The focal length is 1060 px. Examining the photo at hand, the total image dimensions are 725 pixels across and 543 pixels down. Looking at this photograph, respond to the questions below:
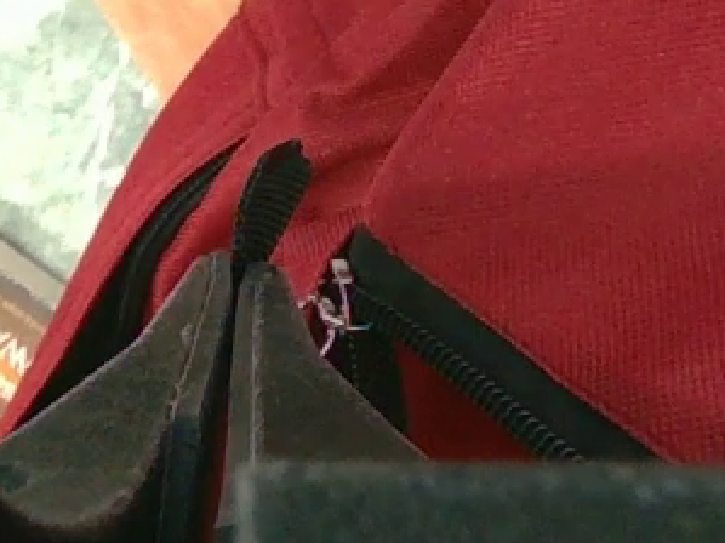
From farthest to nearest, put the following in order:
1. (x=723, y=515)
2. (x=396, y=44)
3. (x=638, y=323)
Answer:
1. (x=396, y=44)
2. (x=638, y=323)
3. (x=723, y=515)

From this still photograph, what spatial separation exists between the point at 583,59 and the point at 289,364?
0.086m

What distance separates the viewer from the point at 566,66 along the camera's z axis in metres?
0.166

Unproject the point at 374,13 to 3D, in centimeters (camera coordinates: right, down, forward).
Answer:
(0.2, -4.9, 19.8)

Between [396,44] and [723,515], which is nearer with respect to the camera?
[723,515]

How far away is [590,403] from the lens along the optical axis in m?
0.150

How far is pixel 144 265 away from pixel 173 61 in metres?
0.098

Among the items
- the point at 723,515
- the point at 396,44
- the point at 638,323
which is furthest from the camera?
the point at 396,44

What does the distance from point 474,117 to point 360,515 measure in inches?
5.70

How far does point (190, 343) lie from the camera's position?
10.9cm

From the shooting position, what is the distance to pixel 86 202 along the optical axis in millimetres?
322

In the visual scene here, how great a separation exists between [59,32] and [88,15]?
0.047 feet

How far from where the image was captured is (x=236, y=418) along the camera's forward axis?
0.091 meters

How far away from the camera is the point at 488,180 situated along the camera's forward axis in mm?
172

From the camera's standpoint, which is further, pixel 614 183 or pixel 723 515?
pixel 614 183

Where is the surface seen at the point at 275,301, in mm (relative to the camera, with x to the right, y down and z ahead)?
(-11, 3, 125)

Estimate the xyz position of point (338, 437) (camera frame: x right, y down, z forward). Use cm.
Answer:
(-0.2, 1.3, 8.5)

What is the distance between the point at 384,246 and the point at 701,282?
4.6 cm

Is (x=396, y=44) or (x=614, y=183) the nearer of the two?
(x=614, y=183)

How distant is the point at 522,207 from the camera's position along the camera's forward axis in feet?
0.558

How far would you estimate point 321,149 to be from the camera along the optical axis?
0.653 ft

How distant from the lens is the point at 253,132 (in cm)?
21.1
